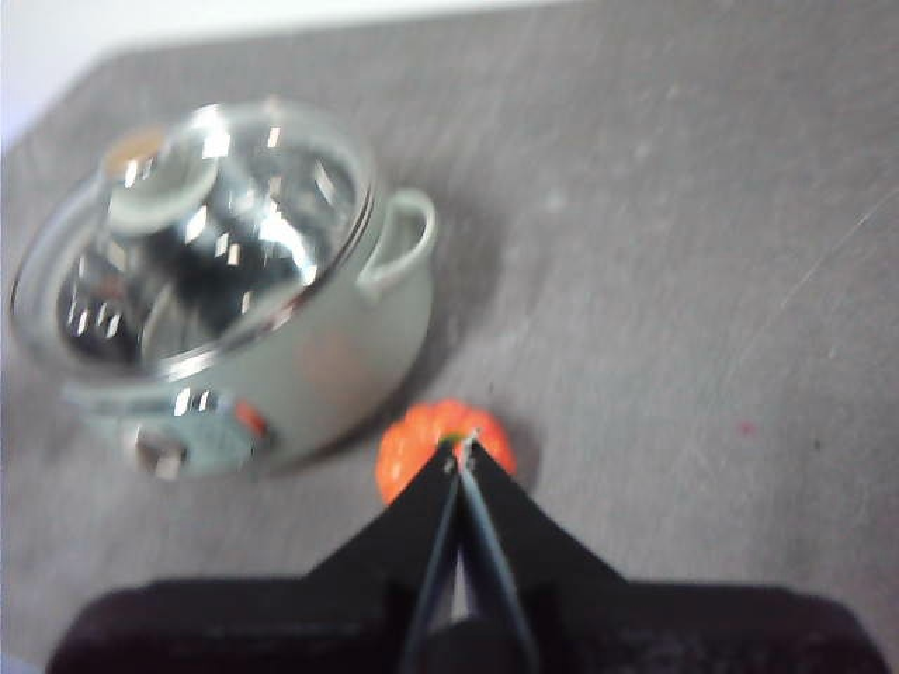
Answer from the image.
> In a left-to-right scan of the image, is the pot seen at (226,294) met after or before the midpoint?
Before.
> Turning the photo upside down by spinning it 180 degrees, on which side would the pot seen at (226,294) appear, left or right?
Right.
